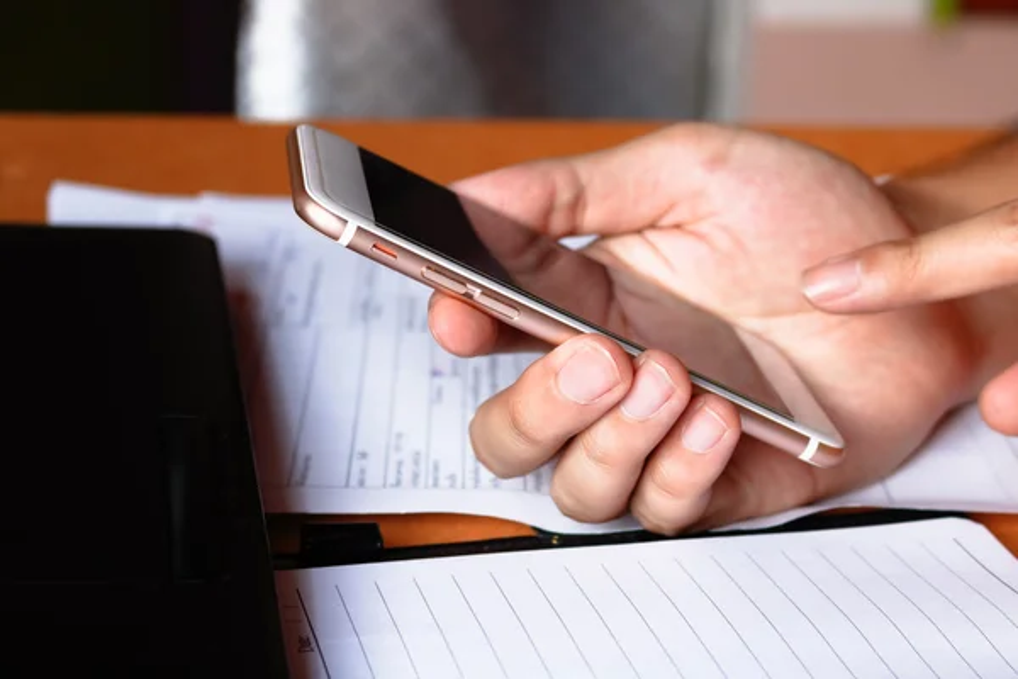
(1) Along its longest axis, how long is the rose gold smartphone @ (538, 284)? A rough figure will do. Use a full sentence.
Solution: At full length, the rose gold smartphone @ (538, 284) measures close to 128 mm.
